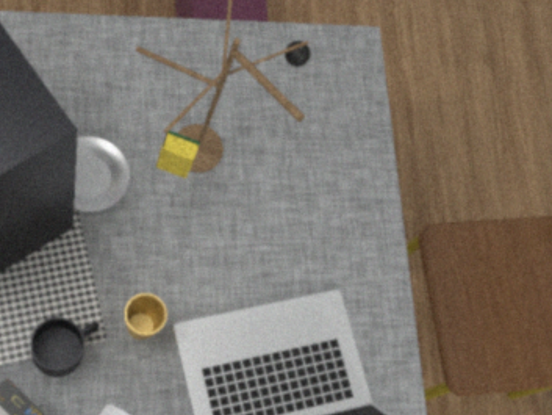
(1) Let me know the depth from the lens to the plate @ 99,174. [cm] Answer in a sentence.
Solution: Seen from the camera, the plate @ 99,174 lies at a depth of 169 cm.
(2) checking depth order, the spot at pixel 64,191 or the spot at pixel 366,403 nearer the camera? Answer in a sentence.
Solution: Of the spot at pixel 64,191 and the spot at pixel 366,403, the one in front from the camera's view is the spot at pixel 64,191.
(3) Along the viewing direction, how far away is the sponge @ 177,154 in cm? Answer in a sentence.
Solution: The estimated depth of the sponge @ 177,154 from the camera is 144 cm.
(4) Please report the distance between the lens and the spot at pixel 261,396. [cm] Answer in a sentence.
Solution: In camera coordinates, the spot at pixel 261,396 has a depth of 162 cm.
